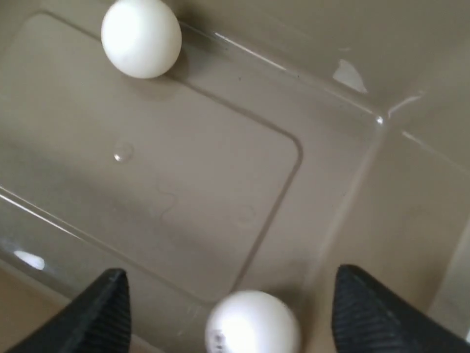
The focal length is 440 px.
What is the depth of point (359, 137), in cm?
23.0
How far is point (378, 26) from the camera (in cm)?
19.2
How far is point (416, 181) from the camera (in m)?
0.18
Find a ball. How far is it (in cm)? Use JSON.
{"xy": [140, 31], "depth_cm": 21.0}
